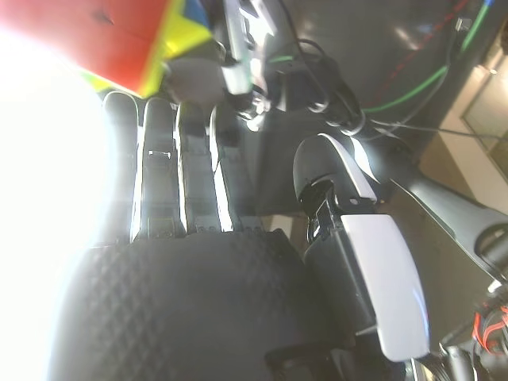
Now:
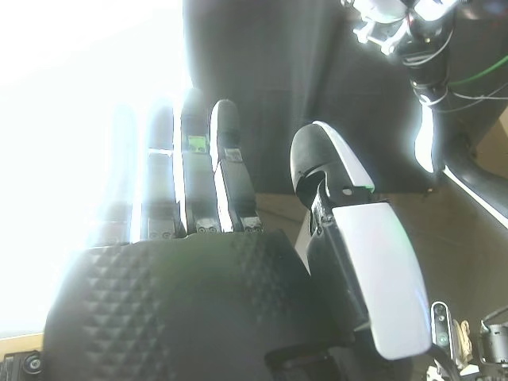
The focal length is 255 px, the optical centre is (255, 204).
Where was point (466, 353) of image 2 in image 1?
[429, 380]
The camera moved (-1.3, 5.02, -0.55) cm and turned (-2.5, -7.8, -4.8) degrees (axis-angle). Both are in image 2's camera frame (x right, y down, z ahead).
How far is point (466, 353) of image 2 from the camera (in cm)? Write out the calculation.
Same point in image 1: (429, 380)
Lens distortion: too large to triangulate
Depth by eye ≈ 28.7 cm
